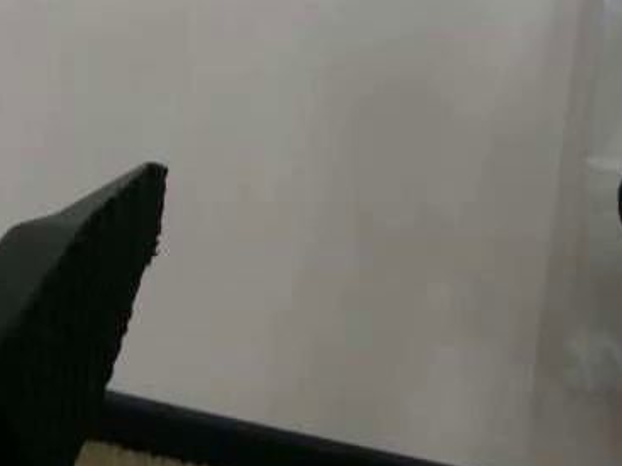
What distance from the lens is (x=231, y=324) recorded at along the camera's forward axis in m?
0.548

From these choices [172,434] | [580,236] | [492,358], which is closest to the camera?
[580,236]

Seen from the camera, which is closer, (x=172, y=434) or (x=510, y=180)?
(x=510, y=180)

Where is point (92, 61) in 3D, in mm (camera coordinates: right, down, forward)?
(-186, -111, 480)

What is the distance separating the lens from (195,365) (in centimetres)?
57.1

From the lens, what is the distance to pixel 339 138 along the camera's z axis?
47.0cm

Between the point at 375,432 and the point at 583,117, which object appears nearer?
the point at 583,117

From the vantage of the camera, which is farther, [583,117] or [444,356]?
[444,356]

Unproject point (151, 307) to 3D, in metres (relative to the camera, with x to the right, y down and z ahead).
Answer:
(-0.153, 0.053, 0.556)

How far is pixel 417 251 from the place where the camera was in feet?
1.621

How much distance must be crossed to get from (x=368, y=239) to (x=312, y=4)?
16.1cm

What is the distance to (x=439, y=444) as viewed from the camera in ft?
1.830

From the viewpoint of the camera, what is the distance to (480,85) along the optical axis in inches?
17.23

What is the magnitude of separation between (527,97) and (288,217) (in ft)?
0.713

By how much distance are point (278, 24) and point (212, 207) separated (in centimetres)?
14.1

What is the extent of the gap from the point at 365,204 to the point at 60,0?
28.7cm

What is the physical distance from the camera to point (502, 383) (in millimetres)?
525

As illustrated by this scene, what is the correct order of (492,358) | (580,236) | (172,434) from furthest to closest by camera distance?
(172,434)
(492,358)
(580,236)

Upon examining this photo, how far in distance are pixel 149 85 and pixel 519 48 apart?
0.308 meters

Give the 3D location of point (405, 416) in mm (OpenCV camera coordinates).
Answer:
(95, 133, 553)

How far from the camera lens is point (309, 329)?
1.762 feet

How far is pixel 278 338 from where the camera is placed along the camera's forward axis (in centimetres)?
54.5

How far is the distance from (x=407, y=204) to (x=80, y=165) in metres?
0.296
